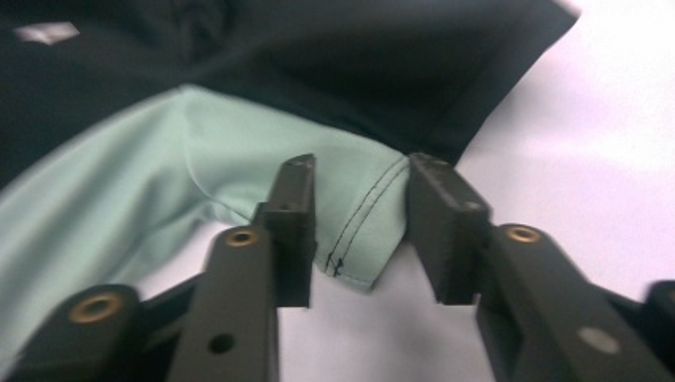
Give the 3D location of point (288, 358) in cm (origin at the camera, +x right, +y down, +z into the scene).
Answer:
(-1.5, 5.4, 11.1)

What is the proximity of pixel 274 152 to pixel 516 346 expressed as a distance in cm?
7.6

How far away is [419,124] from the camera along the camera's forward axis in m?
0.107

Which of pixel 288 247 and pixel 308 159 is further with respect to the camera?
pixel 308 159

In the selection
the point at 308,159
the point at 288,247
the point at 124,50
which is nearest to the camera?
the point at 288,247

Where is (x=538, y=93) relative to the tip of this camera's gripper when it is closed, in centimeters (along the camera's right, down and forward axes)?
(6.3, -4.3, 1.0)

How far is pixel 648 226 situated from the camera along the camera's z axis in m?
0.103

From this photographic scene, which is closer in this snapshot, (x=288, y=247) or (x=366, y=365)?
(x=288, y=247)

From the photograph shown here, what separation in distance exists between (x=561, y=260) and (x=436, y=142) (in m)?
0.053

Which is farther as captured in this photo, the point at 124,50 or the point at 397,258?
the point at 124,50

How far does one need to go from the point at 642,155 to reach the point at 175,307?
137mm

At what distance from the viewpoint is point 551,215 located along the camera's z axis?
0.358 feet

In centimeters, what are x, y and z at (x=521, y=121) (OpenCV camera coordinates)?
(6.5, -2.5, 12.1)

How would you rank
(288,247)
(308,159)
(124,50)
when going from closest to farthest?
1. (288,247)
2. (308,159)
3. (124,50)

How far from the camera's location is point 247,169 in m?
0.102

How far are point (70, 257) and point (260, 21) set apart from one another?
110 mm

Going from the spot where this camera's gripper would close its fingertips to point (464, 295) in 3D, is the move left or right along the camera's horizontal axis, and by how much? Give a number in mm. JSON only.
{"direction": "right", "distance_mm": 20}

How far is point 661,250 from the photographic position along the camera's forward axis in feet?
0.331

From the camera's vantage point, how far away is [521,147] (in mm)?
118

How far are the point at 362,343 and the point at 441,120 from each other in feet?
0.239

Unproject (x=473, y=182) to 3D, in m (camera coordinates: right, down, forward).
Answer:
(0.045, -0.003, 0.114)

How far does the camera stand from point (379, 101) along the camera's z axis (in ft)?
0.352

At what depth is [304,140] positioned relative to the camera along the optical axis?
103mm

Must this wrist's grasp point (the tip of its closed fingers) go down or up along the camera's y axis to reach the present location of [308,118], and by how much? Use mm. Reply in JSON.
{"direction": "up", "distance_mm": 31}

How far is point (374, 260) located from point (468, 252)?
0.027 m

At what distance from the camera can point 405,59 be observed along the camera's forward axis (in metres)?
0.102

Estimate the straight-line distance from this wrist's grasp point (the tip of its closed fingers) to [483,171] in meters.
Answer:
0.043
